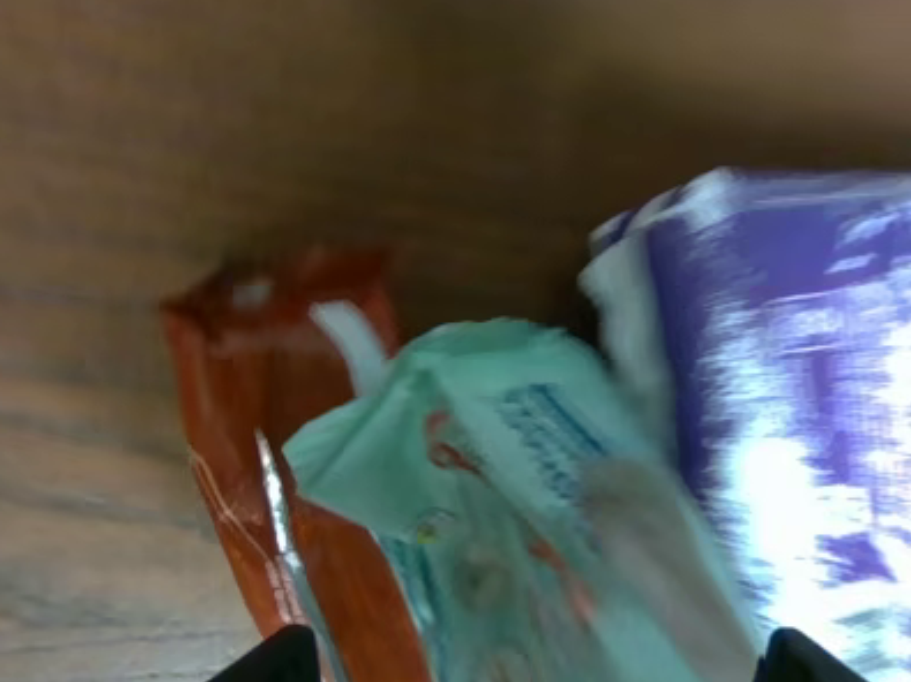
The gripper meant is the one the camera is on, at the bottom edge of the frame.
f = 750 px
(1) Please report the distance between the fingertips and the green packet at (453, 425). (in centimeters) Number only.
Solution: 4.4
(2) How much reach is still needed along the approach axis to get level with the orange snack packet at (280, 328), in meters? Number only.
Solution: 0.054
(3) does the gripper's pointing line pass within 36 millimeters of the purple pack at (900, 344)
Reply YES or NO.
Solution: NO
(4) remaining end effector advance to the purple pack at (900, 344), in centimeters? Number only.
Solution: 5.3
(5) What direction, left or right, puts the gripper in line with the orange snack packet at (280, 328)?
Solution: left
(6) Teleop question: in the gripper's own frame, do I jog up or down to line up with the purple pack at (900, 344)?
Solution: up
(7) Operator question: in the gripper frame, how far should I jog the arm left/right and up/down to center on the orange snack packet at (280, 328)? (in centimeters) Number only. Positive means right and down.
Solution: [-4.4, -2.6]
